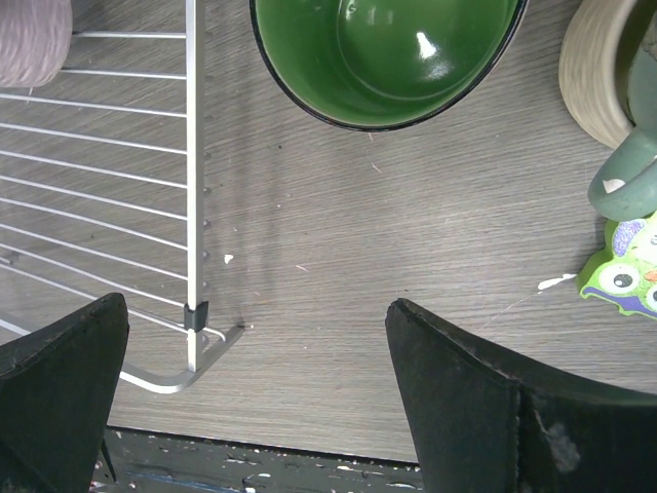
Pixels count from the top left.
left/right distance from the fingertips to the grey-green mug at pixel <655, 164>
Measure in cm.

11.4 to the right

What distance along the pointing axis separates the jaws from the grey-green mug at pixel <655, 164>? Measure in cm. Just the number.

1.7

